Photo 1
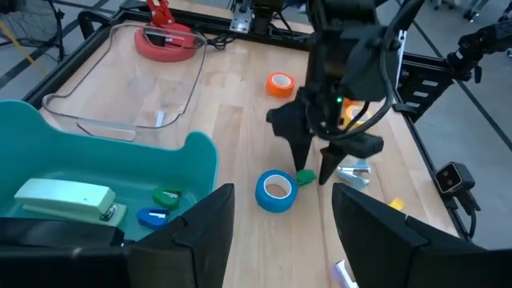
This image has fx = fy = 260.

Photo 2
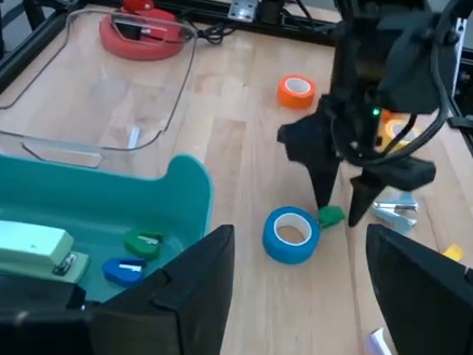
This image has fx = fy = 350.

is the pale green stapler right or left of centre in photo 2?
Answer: left
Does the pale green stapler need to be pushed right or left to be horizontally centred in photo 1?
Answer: right
